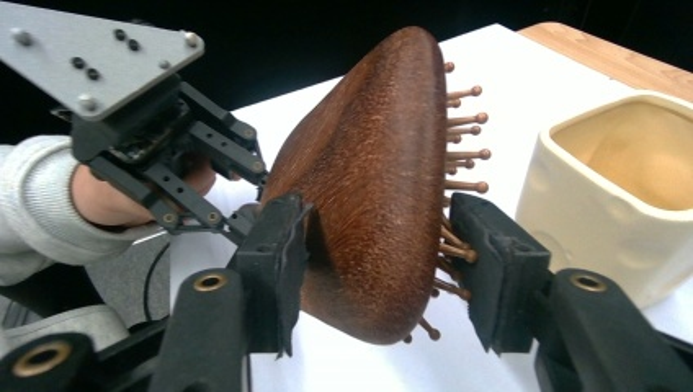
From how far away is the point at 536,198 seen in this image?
0.206 metres

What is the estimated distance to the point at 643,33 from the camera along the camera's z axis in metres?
1.272

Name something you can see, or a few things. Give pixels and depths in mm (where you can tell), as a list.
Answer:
- cup [603,203]: 162 mm
- ball-tipped wooden pins [466,154]

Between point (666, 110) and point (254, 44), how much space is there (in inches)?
44.00

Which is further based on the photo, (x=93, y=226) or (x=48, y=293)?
(x=48, y=293)

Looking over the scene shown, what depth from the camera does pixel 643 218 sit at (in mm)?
149

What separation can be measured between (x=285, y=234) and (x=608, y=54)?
1.830ft

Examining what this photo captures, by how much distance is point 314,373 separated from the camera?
0.755 feet

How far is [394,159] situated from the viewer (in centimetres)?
8.4

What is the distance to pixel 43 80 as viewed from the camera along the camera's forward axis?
0.137 meters

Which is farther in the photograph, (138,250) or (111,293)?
(138,250)

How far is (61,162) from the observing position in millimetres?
256

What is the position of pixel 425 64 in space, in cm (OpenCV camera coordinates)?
(2.1, -3.4, 9.3)

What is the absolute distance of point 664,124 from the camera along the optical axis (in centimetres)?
20.0

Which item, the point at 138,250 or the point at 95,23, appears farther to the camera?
the point at 138,250

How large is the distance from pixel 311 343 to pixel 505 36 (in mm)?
482

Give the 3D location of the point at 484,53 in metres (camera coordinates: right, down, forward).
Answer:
(0.187, -0.192, 0.476)

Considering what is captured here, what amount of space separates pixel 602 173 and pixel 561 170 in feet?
0.276
